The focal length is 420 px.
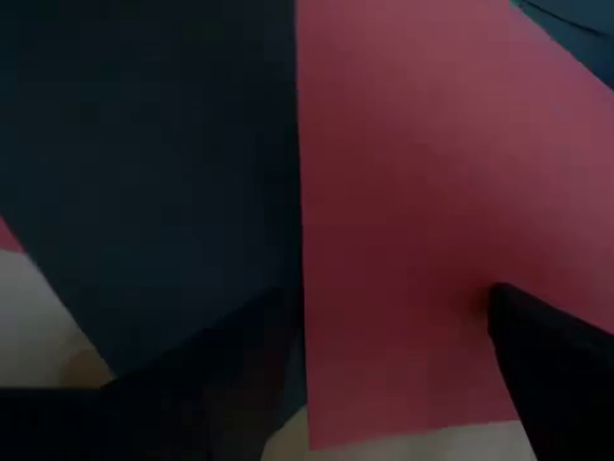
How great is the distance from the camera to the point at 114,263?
0.102 meters

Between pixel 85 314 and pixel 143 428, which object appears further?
pixel 85 314

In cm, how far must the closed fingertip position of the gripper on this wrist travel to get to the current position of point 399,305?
1.0

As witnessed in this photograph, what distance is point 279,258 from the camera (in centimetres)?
11.6

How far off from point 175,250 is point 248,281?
0.020 metres

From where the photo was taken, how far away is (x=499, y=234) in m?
0.114

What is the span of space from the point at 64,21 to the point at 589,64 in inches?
9.10

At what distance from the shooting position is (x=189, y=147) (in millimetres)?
115

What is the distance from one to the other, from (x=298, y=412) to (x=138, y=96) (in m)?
0.093

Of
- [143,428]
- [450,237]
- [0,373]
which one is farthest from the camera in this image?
[450,237]

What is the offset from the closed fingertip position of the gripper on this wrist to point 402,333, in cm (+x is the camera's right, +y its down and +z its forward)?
(0.6, 1.0, 0.9)

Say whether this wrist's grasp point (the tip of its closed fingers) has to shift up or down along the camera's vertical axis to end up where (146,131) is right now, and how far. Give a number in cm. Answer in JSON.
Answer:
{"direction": "up", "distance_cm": 4.5}

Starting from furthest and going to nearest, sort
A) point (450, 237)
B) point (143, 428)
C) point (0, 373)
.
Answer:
point (450, 237), point (0, 373), point (143, 428)

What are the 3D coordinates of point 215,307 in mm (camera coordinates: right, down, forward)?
(-23, 19, 107)

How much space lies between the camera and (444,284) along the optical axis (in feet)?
0.376

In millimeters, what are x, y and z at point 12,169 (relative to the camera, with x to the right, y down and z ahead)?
(-66, -14, 99)

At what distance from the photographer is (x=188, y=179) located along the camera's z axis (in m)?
0.112

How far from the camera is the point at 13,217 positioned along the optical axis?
0.318 ft

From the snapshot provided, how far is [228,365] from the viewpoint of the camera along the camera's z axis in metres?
0.067

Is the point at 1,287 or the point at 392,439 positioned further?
the point at 392,439

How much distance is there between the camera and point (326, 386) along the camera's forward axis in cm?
11.4

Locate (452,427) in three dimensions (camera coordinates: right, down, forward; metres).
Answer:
(0.044, 0.060, 0.123)

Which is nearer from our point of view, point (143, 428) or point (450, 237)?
point (143, 428)

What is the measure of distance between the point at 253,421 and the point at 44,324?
0.166ft

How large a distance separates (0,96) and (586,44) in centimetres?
25.3

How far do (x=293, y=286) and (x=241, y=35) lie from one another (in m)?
0.078

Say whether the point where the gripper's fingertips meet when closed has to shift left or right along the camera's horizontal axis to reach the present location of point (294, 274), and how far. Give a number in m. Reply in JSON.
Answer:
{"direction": "left", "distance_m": 0.024}
